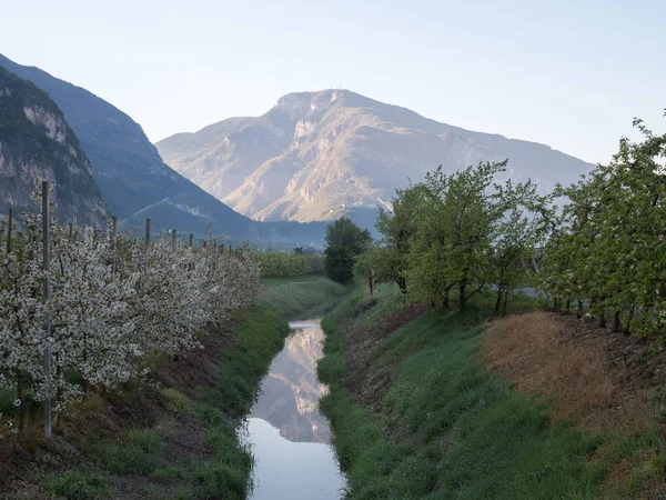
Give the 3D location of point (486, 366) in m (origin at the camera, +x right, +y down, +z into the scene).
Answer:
(6.20, 4.68, 21.55)

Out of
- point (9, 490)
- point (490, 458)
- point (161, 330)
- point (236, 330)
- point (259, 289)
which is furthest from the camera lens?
point (259, 289)

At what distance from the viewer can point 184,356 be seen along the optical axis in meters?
29.4

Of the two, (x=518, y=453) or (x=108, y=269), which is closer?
(x=518, y=453)

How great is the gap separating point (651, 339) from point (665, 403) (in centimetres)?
584

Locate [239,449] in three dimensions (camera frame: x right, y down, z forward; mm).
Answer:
(-3913, 8312, 22297)

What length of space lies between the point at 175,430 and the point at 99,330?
753 cm

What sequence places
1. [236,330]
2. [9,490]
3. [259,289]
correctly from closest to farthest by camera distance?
[9,490]
[236,330]
[259,289]

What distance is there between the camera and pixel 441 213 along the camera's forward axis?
33062 millimetres

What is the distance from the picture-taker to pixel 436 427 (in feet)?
64.0

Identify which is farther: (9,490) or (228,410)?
(228,410)

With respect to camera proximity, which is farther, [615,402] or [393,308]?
[393,308]

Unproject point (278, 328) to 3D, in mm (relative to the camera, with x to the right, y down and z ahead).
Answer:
(-5892, 8392, 57312)

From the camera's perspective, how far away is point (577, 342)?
64.4 ft

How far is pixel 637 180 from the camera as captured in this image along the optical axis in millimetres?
14445

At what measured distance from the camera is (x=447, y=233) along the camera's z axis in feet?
106

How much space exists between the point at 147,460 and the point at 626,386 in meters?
14.5

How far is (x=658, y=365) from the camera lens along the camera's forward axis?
15.0 metres

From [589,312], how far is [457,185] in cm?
1748

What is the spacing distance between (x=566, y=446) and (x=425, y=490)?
200 inches

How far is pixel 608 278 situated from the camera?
1572cm

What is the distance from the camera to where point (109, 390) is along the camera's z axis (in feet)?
60.8

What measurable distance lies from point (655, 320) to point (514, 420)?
5266mm
